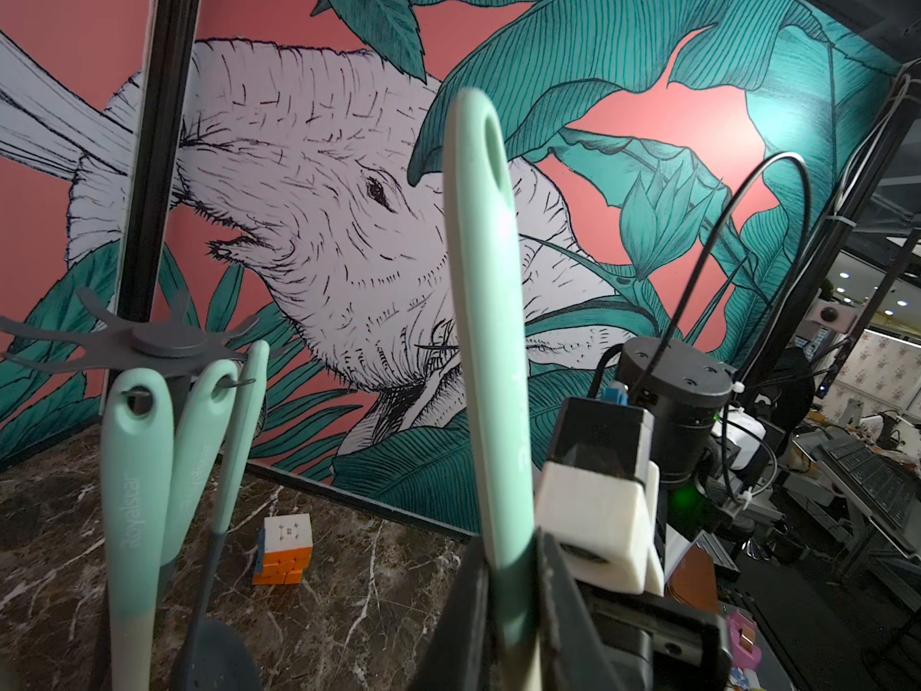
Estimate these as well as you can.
[request] Is the cream-to-mint handle at x=135, y=469 positioned to the left or right of the gripper in this frame? Format: JSON
[reply] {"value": "left"}
[request] From the gripper's perspective, how far above or below its aim is the green utensil handle at x=480, y=219 in centimeters? Format: JSON Positive means down.
[reply] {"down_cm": -7.6}
[request] For this image, determine the depth of the cream-to-mint handle at x=135, y=469. Give it in centimeters. Format: JSON
[reply] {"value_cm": 15.3}
[request] How far must the arm move sideways so the gripper is aligned with the green utensil handle at x=480, y=219 in centimeters? Format: JSON Count left as positive.
[reply] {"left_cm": 0.5}
